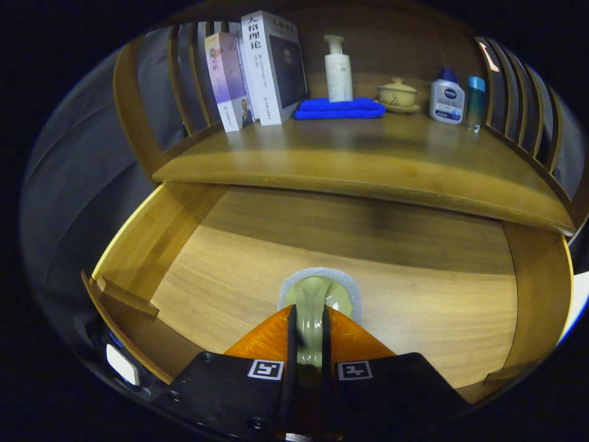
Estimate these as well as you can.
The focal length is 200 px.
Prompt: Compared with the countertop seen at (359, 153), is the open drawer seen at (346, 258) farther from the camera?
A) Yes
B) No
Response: A

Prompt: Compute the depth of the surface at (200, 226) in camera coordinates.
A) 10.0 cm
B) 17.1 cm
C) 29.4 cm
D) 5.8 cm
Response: C

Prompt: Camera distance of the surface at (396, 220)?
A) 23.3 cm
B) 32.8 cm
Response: A

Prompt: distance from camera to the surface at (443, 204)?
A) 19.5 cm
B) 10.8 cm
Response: B

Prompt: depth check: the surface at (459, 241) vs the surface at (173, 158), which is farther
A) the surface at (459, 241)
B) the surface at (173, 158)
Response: B

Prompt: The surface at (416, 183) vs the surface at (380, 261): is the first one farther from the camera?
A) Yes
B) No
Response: B

